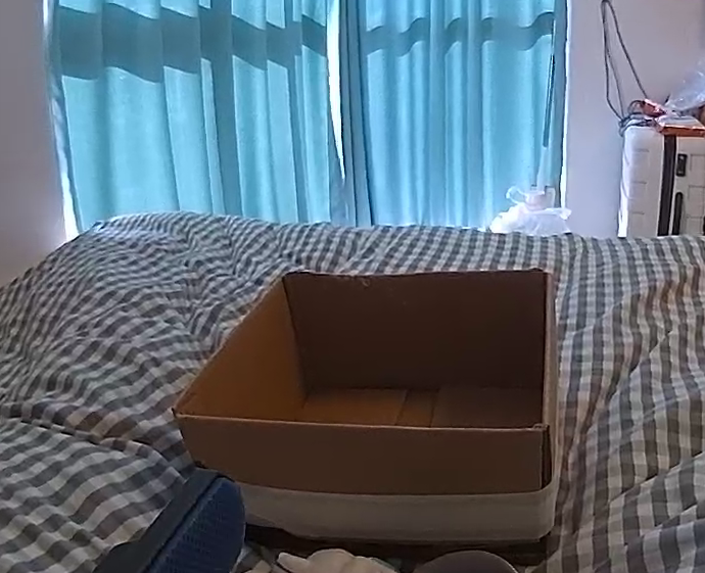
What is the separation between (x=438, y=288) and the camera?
0.479 metres

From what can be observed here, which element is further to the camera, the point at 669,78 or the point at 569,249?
the point at 669,78

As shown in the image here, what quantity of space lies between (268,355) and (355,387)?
9.4cm

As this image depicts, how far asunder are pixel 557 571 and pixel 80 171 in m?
1.238

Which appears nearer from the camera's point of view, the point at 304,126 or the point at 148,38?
the point at 148,38

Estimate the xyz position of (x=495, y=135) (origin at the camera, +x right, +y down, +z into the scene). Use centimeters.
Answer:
(56.7, -62.2, 248.0)

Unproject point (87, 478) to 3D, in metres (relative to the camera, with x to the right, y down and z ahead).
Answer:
(-0.172, 0.115, 0.358)

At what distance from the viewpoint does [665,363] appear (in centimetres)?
47.9

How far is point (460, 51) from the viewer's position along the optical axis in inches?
94.03

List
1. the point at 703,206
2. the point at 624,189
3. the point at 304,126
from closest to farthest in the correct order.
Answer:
the point at 703,206 < the point at 624,189 < the point at 304,126

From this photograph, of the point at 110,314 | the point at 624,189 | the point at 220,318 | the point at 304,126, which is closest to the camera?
the point at 110,314

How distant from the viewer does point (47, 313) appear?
0.642 metres

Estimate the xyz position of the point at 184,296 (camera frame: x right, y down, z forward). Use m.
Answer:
(-0.193, 0.011, 0.701)

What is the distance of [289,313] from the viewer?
519 millimetres

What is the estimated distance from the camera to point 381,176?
104.58 inches

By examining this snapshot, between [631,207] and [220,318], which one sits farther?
[631,207]

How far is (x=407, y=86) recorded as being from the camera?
8.203 ft

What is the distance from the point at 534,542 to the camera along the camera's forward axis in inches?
13.23

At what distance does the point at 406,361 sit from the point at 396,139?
2183mm

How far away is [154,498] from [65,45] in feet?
3.581

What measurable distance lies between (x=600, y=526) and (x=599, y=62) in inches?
87.20

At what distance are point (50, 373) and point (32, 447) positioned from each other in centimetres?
10.7

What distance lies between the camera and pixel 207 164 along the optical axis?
1.690 metres
